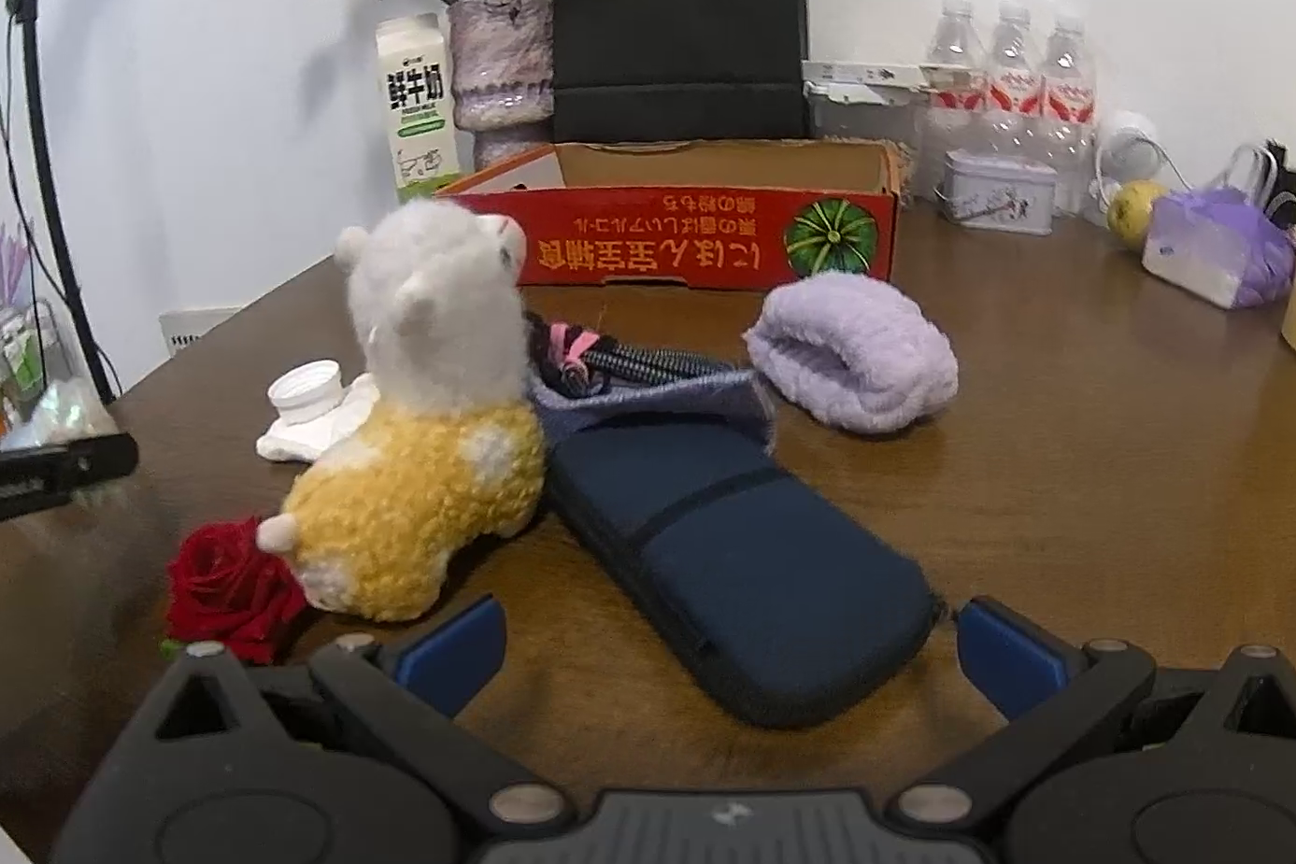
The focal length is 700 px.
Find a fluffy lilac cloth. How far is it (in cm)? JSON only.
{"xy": [844, 347], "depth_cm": 27.7}
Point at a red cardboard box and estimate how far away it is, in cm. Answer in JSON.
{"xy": [709, 216], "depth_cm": 42.3}
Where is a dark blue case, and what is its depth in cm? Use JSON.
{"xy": [791, 612], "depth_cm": 17.5}
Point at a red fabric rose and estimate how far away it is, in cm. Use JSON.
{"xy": [236, 595], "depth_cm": 17.1}
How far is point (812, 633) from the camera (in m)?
0.17
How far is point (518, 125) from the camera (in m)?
0.65
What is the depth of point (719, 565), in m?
0.19
